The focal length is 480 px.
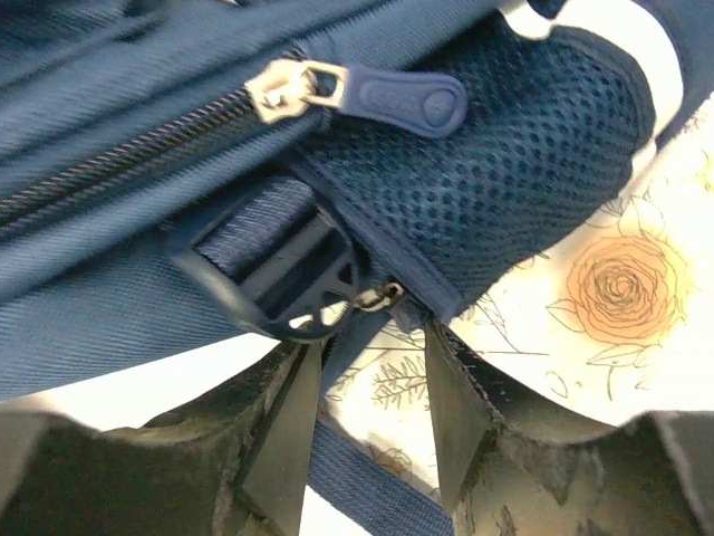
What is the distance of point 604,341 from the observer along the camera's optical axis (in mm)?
172

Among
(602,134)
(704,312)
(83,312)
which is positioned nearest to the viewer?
(83,312)

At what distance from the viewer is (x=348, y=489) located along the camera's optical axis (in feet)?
0.627

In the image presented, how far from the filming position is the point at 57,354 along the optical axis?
3.53 inches

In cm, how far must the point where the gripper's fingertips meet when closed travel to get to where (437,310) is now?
3.9

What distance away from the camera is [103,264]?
8.9 cm

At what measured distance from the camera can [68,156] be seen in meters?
0.079

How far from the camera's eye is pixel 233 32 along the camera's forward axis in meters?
0.087

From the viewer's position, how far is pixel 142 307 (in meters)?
0.093

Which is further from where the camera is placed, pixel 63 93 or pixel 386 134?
pixel 386 134

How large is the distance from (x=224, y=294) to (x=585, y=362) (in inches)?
5.47

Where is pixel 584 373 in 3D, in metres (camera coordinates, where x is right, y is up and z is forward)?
(0.083, -0.039, 0.172)

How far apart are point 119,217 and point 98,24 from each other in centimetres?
3.5

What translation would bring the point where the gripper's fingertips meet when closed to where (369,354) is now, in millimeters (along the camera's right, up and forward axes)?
(1, -17, 59)

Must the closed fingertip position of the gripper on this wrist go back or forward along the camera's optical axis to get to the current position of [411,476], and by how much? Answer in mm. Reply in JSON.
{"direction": "forward", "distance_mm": 41}

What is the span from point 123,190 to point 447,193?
6.3 cm

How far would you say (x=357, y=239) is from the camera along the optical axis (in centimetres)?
10.6

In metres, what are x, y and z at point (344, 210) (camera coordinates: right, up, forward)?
(-0.003, 0.012, 0.101)

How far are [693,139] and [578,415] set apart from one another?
5.97 inches

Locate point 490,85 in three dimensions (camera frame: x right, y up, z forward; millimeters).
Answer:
(31, 42, 111)

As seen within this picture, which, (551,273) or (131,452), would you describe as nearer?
(131,452)

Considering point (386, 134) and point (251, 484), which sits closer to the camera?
point (251, 484)

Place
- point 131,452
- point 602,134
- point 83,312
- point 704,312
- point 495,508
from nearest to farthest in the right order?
point 131,452 → point 495,508 → point 83,312 → point 602,134 → point 704,312

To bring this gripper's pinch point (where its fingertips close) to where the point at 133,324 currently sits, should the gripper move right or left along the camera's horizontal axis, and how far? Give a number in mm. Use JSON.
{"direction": "left", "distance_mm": 47}

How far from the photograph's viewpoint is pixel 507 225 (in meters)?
0.110

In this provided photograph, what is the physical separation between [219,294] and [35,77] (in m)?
0.047
